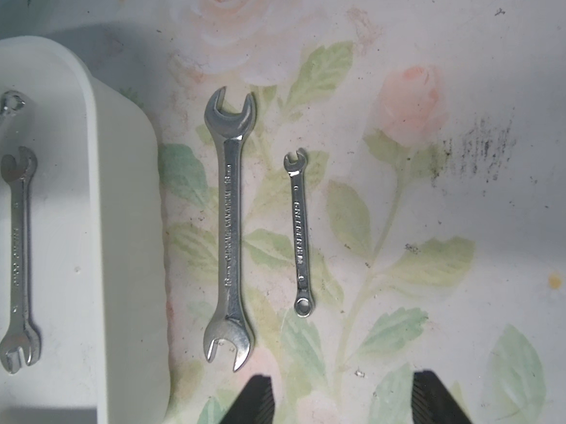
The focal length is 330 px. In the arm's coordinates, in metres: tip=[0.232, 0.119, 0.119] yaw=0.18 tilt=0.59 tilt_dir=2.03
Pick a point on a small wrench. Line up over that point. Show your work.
Small wrench: pixel (295, 166)
Spot straight below the gripper: (364, 303)
Offset right in the picture ≈ -0.045 m
Offset up in the picture ≈ 0.081 m
Picture right, in the arm's axes = (cos(yaw), sin(yaw)) = (cos(0.18), sin(0.18)) = (0.984, 0.179)
Picture up, in the arm's axes = (-sin(yaw), cos(yaw)) = (-0.179, 0.984)
Move = offset right * picture right + offset up * picture up = -0.045 * (0.984, 0.179) + 0.081 * (-0.179, 0.984) = (-0.059, 0.072) m
Target = tip + move = (0.232, 0.119) + (-0.059, 0.072) = (0.173, 0.191) m
Distance to move = sqrt((-0.059)^2 + 0.072^2) = 0.093 m
Lined up to begin with (within 0.02 m)? 0.093 >= 0.02, so no
